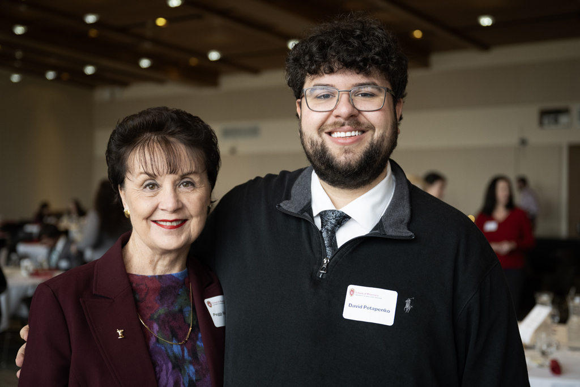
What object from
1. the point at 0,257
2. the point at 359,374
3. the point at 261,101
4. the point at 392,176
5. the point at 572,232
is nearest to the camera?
the point at 359,374

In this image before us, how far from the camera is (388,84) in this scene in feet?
5.07

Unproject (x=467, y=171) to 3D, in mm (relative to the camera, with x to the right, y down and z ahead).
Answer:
(4071, -495, 11688)

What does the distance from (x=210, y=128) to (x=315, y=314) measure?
0.68m

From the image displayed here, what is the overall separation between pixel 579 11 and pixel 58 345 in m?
9.74

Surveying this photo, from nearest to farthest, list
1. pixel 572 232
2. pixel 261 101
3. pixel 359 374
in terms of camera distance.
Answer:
pixel 359 374, pixel 572 232, pixel 261 101

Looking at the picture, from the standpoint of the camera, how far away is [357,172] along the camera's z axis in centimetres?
150

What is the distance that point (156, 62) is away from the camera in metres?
12.5

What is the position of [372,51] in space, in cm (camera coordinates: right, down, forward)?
(24, -42, 149)

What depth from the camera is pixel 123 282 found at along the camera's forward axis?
154cm

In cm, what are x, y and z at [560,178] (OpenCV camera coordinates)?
(577, -33, 1084)

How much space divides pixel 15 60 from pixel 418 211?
13.6 metres

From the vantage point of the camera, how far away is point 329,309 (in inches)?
55.4

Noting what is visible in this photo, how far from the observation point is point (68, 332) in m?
1.41

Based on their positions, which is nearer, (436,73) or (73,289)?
(73,289)

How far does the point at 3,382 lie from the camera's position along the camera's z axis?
4.53 m

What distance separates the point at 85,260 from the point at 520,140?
30.4 ft

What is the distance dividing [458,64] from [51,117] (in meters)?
11.8

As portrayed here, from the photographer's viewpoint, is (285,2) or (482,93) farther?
(482,93)

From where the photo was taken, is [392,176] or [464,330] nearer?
[464,330]

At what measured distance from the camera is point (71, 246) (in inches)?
236

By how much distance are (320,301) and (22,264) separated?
5.08 meters

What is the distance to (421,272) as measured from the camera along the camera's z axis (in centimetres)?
140
